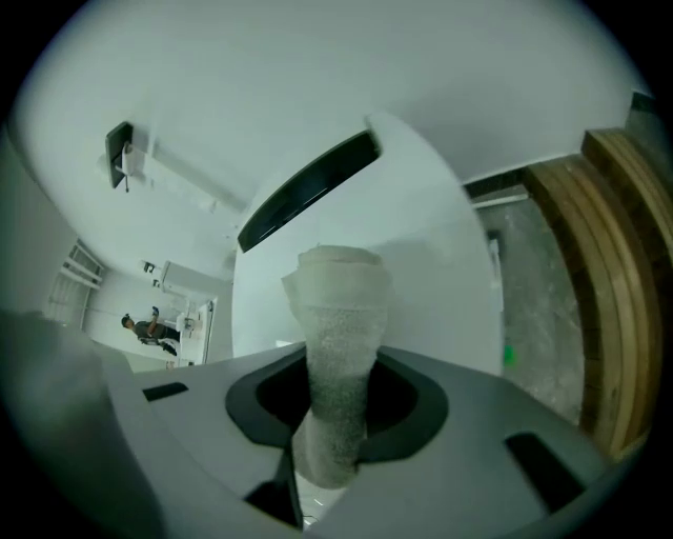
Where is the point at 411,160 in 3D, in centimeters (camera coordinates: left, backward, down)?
(-6.7, -12.1, -9.8)

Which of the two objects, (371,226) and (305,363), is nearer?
(305,363)

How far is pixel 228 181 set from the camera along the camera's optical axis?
1.521ft

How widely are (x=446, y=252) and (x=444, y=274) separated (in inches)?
0.61

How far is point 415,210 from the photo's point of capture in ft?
0.373

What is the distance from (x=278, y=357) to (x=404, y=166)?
0.175 m

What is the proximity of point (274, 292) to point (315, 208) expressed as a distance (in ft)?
0.381

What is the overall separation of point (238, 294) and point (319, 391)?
0.266m

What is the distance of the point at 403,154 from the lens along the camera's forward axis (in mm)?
127

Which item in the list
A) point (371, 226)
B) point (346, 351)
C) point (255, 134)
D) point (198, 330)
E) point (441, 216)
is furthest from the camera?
point (198, 330)

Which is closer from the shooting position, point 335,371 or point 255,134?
point 335,371

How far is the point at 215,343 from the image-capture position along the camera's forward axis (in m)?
0.683

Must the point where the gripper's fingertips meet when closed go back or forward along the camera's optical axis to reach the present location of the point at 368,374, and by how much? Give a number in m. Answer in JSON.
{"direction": "back", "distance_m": 0.027}

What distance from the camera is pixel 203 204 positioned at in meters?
0.480

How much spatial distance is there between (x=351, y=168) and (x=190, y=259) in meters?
1.559

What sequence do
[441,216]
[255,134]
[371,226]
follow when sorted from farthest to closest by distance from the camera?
[255,134] → [371,226] → [441,216]

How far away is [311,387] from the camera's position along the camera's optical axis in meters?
0.081

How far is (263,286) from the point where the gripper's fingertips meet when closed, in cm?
15.1

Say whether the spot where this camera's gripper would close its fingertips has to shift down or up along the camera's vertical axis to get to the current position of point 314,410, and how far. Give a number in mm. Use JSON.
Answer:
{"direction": "down", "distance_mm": 35}

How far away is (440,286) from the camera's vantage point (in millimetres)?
98

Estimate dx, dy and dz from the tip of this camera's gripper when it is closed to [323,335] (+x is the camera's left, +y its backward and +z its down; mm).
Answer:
(0, 32, -20)

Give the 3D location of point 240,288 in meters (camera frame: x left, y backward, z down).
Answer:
(0.183, -0.272, 0.039)

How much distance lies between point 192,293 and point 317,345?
0.994 meters

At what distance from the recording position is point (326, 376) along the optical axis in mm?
77

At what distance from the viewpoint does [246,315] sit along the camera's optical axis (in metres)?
0.238

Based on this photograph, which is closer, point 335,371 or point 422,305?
point 335,371

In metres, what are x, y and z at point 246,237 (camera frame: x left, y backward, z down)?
(0.166, -0.266, -0.056)
